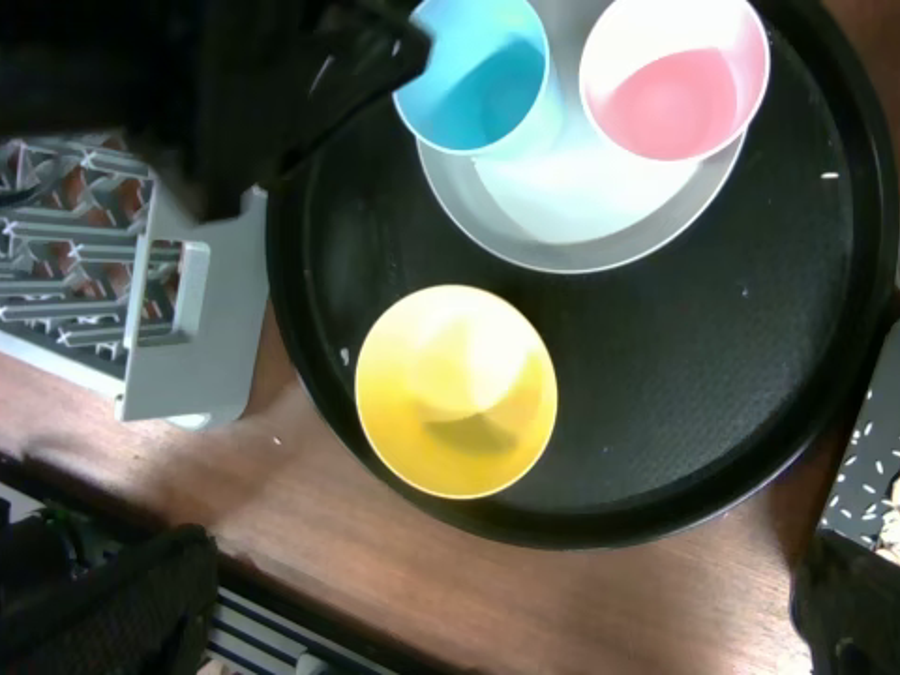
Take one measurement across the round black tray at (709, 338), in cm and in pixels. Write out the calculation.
Physical span: about 35.8 cm
Edges: (304, 380), (897, 216)
Span in pixels = sqrt((897 - 304)^2 + (380 - 216)^2) = 615 px
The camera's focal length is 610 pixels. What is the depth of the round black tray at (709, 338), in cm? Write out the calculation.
Depth = focal length * physical span / span in pixels = 610 * 35.8 / 615 = 35.5 cm
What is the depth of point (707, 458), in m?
0.353
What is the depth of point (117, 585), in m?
0.072
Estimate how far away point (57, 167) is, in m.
0.461
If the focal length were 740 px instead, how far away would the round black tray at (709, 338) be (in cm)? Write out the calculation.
Depth = focal length * physical span / span in pixels = 740 * 35.8 / 615 = 43.1 cm
